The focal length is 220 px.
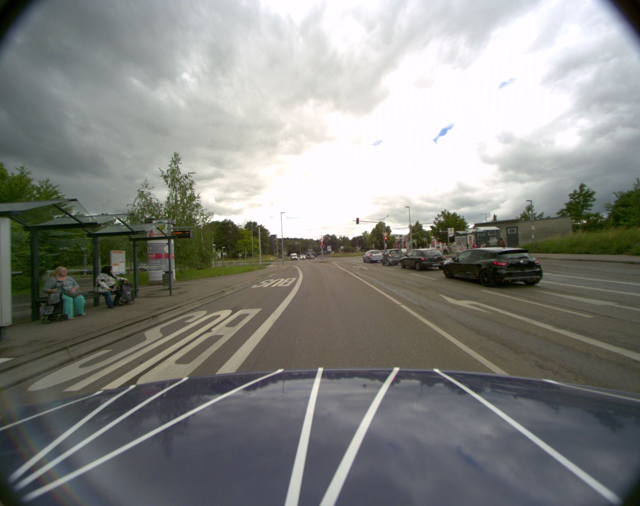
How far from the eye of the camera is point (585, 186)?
20.7 m

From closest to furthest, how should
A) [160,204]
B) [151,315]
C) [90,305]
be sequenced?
[151,315] → [90,305] → [160,204]

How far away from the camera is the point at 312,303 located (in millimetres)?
7840

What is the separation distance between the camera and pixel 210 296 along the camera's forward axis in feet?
30.5

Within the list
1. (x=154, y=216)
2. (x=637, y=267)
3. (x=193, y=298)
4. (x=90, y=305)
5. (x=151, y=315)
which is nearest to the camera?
(x=151, y=315)

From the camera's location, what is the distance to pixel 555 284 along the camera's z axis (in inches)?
332

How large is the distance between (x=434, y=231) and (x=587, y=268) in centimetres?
2612

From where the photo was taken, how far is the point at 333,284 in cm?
1210

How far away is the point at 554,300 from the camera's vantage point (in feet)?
21.1

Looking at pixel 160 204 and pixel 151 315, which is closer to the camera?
pixel 151 315

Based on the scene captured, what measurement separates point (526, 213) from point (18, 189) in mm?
67105

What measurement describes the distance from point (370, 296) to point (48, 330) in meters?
8.82

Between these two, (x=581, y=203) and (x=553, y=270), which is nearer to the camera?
(x=553, y=270)

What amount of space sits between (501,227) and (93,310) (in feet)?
118

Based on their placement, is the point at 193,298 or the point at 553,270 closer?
the point at 193,298

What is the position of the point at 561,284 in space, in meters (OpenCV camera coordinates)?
(9.01, 1.10, 8.44)

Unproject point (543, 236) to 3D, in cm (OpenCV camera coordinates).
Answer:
(2503, -214, 2530)

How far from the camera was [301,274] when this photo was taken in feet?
64.1

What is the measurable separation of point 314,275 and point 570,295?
13.7m

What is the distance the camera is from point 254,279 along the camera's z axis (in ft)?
50.6

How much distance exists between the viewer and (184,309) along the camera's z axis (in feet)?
23.0

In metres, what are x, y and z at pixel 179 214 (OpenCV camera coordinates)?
(-10.96, -3.15, 17.32)

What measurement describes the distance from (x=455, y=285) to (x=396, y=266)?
1181cm
